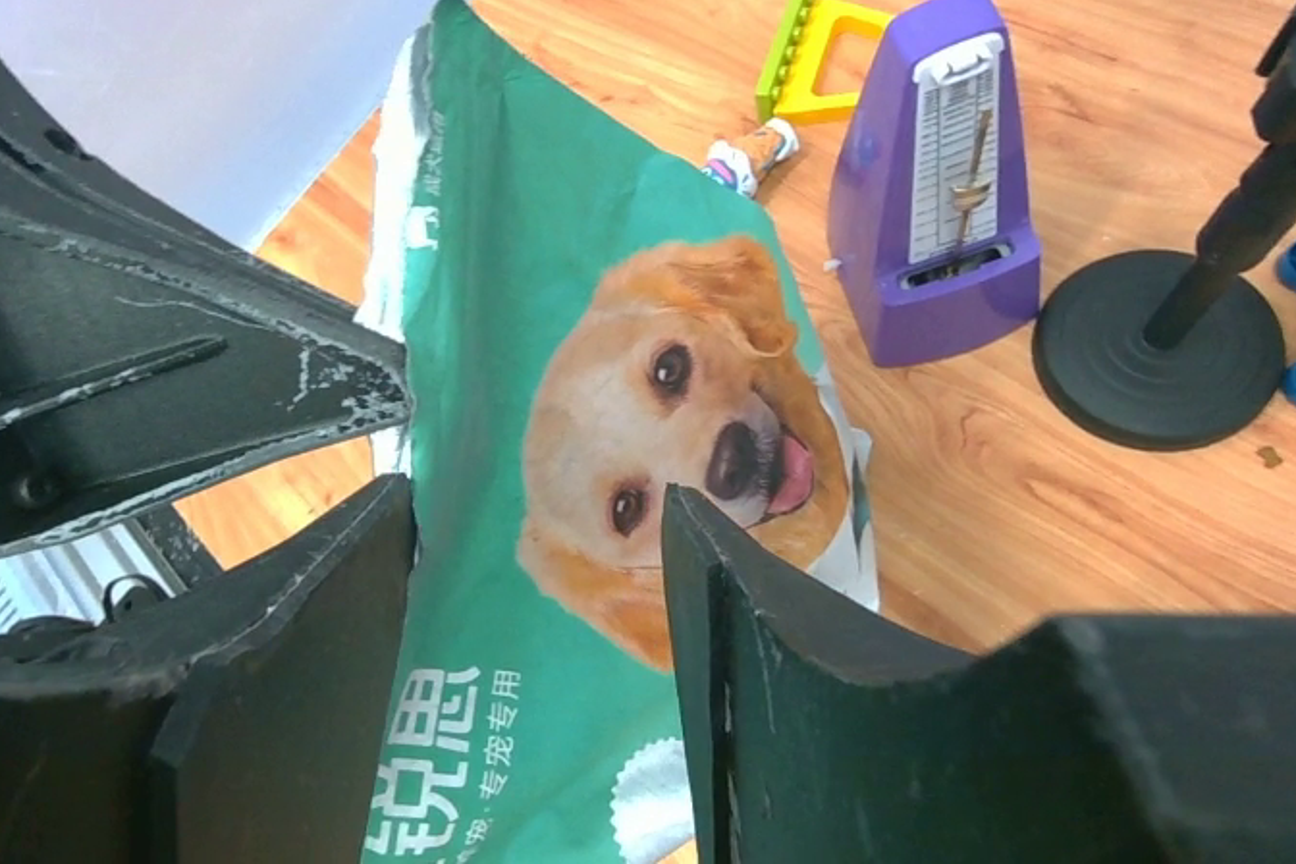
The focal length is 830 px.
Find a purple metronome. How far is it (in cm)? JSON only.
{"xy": [936, 251], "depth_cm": 41.4}
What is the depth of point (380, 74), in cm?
73.6
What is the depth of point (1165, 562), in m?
0.401
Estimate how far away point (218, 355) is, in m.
0.145
